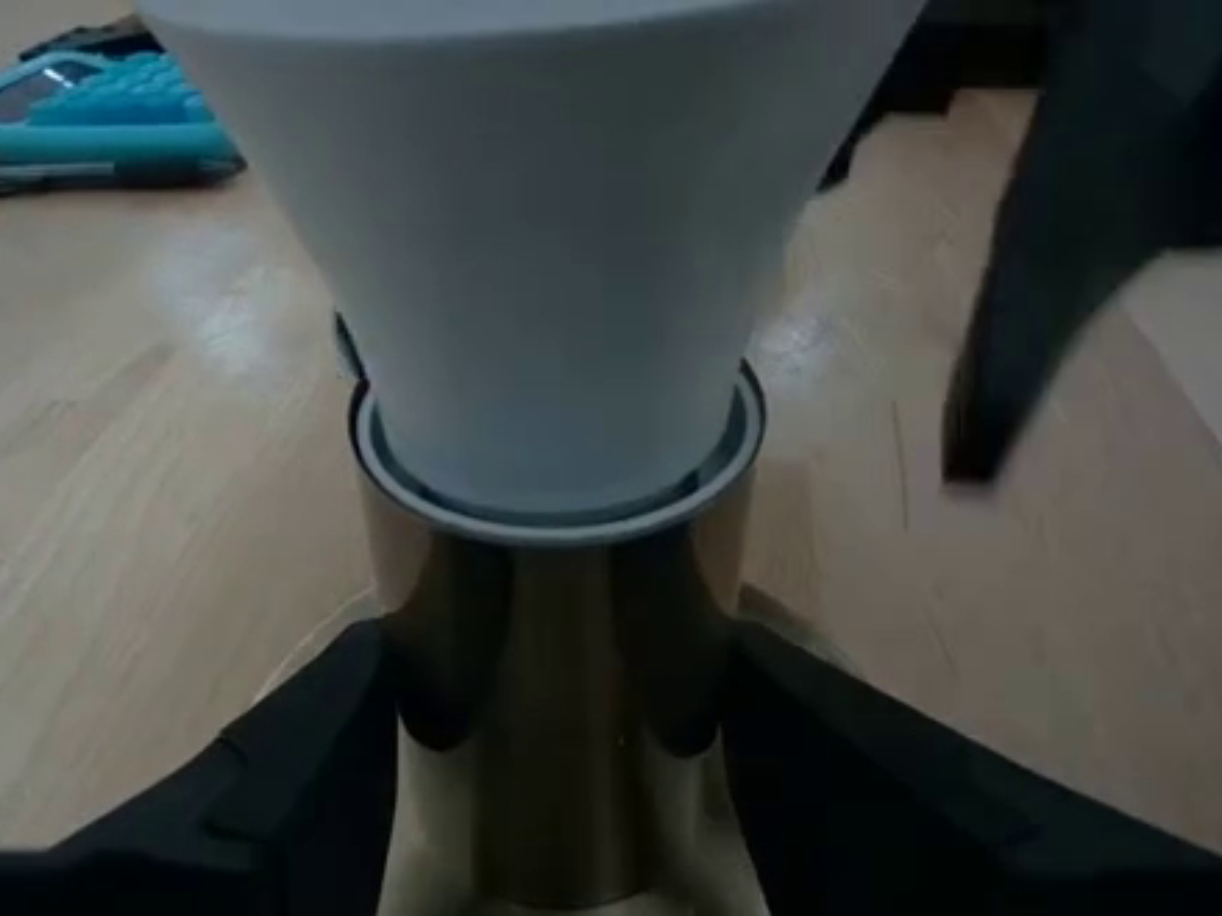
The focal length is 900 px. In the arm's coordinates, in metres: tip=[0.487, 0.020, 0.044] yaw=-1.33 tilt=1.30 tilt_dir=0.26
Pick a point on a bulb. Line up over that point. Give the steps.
Bulb: pixel (538, 251)
Where the gripper would land: (563, 868)
Offset right in the image ≈ -0.003 m
Offset up in the image ≈ -0.023 m, ignoring height (the point only appears above the landing spot because of the viewpoint)
Image right, in the arm's axes = (cos(yaw), sin(yaw)) = (cos(-1.33), sin(-1.33)) = (0.238, -0.971)
Image up, in the arm's axes = (-sin(yaw), cos(yaw)) = (0.971, 0.238)
Move = offset right × image right + offset up × image up = -0.003 × (0.238, -0.971) + (-0.023) × (0.971, 0.238) = (-0.023, -0.003) m
Goal = tip + move = (0.487, 0.020) + (-0.023, -0.003) = (0.464, 0.017) m
Length of the move = √((-0.023)² + (-0.003)²) = 0.023 m
Lined up already (within 0.02 m)? 0.023 ≥ 0.02, so no
